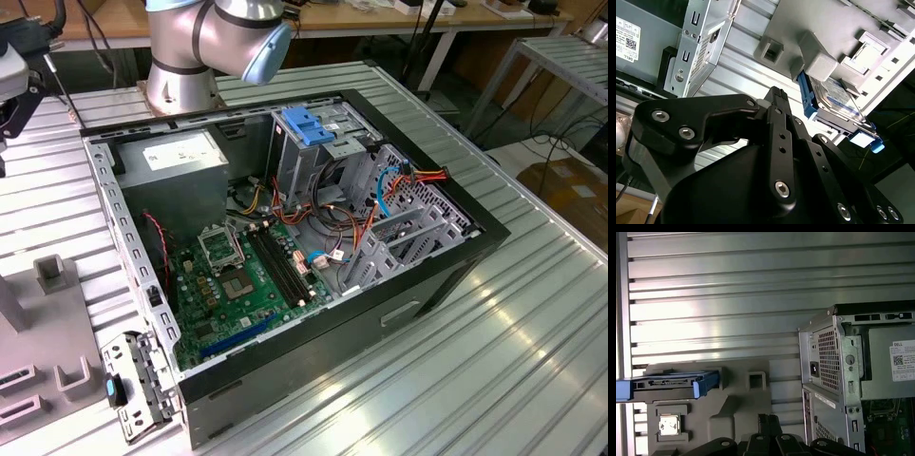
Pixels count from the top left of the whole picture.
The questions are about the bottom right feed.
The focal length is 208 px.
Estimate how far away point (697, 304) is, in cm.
37.7
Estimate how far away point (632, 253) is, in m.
0.380
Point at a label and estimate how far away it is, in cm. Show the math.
Position in the image: (906, 360)
Endpoints: (905, 340), (908, 380)
Apparent size = sqrt((908 - 905)**2 + (380 - 340)**2) = 40 px
True size ~ 4.3 cm
Depth = focal length * true size / apparent size = 208 * 4.3 / 40 = 22.4 cm
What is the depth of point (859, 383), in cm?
21.4
